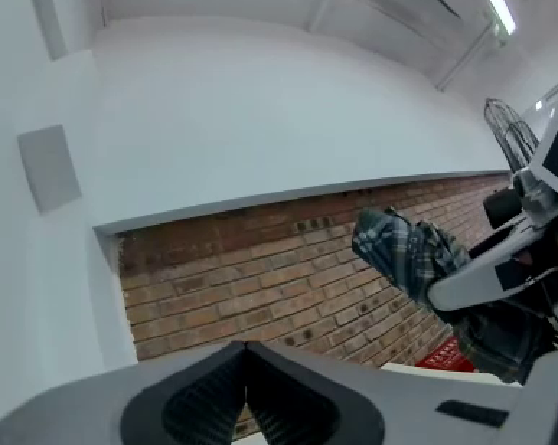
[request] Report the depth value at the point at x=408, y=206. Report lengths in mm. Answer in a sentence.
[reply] From where the picture was taken, the point at x=408, y=206 is about 1308 mm away.
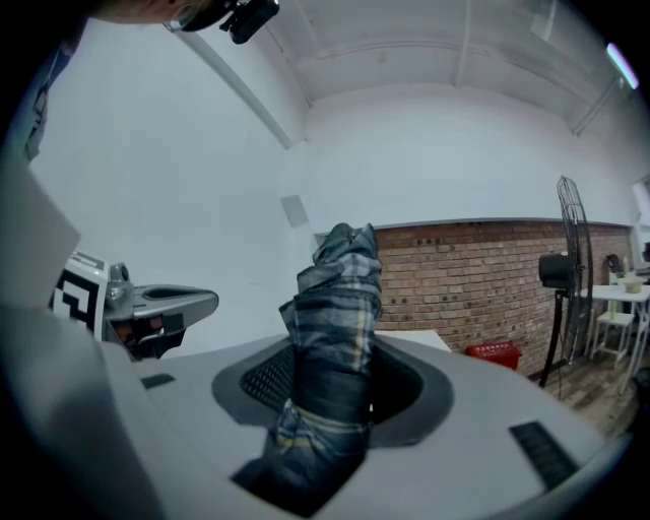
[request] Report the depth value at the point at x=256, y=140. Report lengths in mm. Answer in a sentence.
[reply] From where the picture was taken, the point at x=256, y=140 is about 776 mm away.
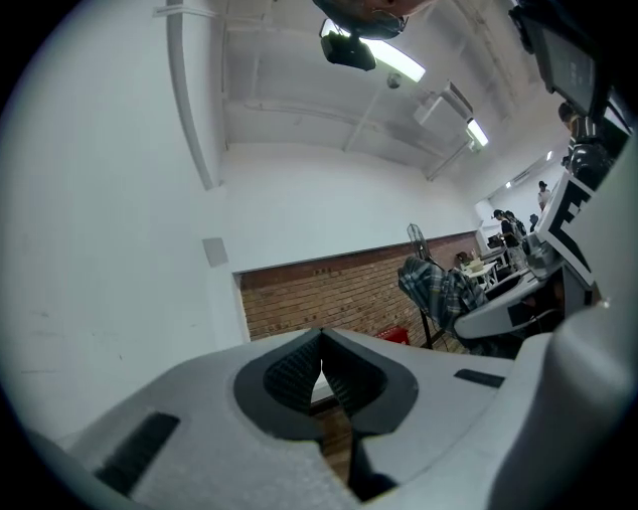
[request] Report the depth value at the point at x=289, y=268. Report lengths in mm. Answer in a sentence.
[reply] From where the picture was taken, the point at x=289, y=268 is about 1448 mm away.
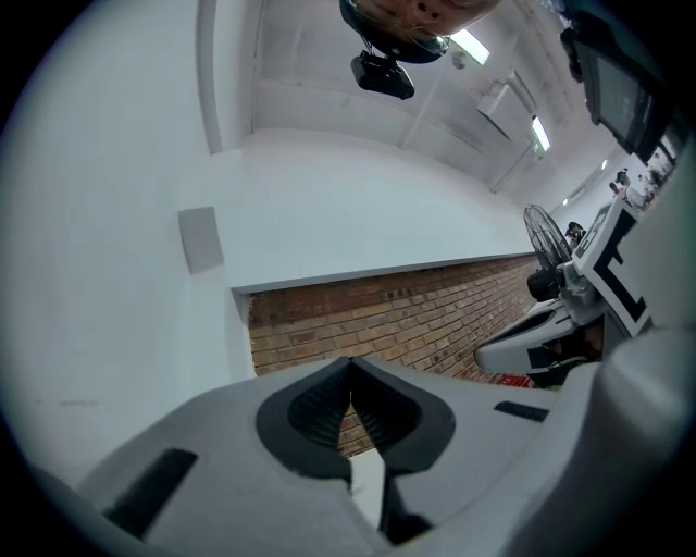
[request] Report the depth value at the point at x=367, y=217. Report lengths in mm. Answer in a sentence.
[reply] From where the picture was taken, the point at x=367, y=217 is about 918 mm away.
